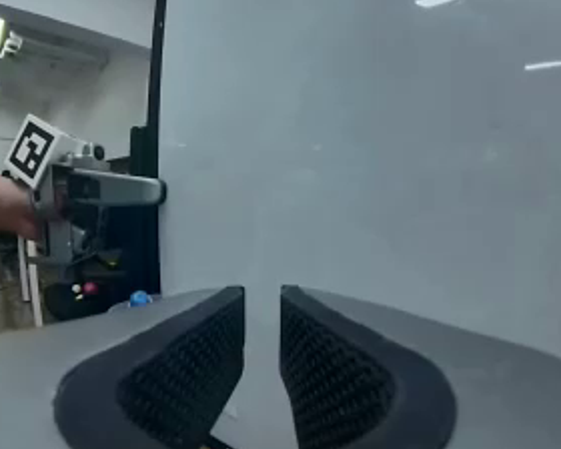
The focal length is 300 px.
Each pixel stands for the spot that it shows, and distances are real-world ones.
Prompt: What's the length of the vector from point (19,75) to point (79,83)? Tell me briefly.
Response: The distance from point (19,75) to point (79,83) is 4.0 ft.

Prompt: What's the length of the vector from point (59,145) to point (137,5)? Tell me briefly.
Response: The distance from point (59,145) to point (137,5) is 7.7 ft.

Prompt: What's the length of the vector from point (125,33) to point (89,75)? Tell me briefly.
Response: The distance from point (125,33) to point (89,75) is 9.5 ft.

